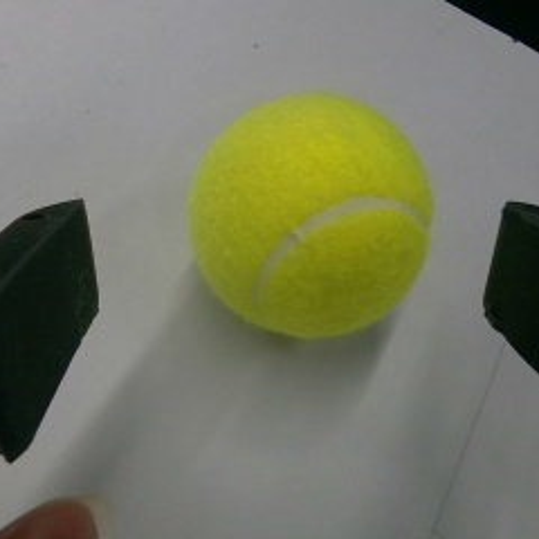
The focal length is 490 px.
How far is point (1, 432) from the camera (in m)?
0.071
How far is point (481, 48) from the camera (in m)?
0.256
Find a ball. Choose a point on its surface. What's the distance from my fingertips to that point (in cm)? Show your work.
Where the fingertips would meet: at (281, 248), depth ≈ 10.8 cm
Ball: at (313, 212), depth ≈ 10.7 cm
Ahead = object depth − fingertip depth = 10.7 − 10.8 = -0.1 cm
Right of the fingertips ≈ 0.7 cm
Down from the fingertips ≈ -0.8 cm
Distance = √(ahead² + right² + down²) = √((-0.1)² + 0.7² + (-0.8)²) = 1.1 cm
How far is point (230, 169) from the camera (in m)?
0.115
